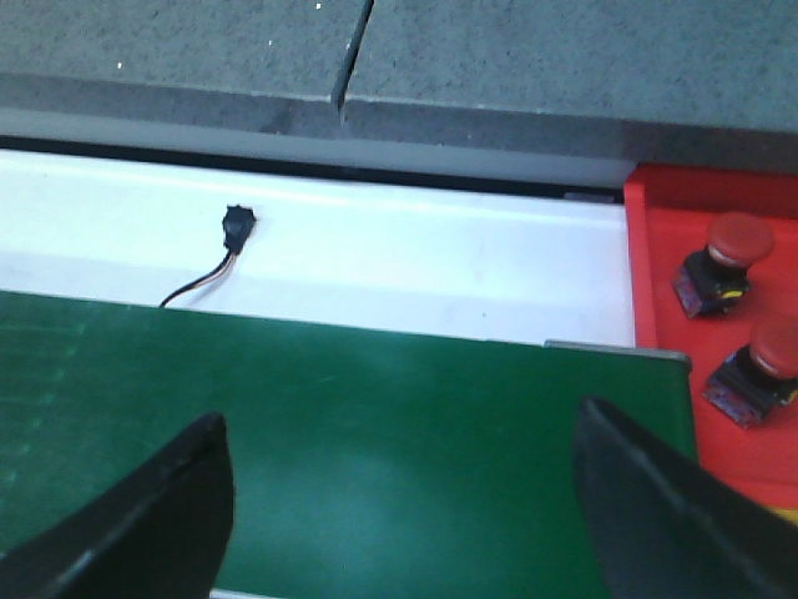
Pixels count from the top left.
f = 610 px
**How far is the red button at (741, 236) from my fingertips?**
It's 13.3 inches.

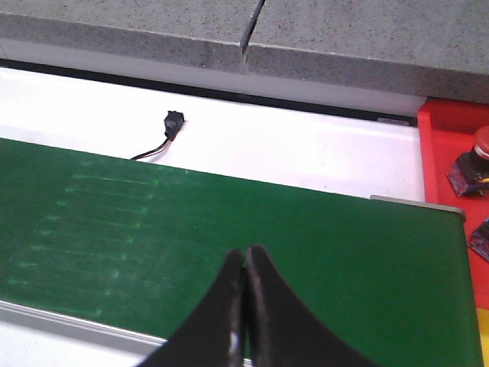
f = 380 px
**How far is the small black connector at (173, 121) from my fingertips?**
It's 14.8 inches.

